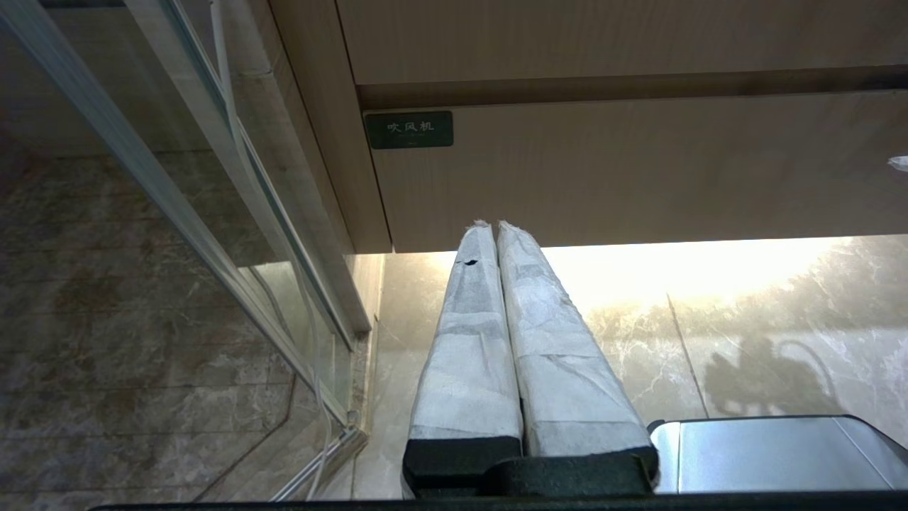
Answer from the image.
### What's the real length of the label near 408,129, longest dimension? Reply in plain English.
I'd guess 10.4 centimeters.

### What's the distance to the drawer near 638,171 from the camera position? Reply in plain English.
61.5 centimeters, roughly.

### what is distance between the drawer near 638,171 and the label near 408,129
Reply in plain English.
roughly 31.1 centimeters

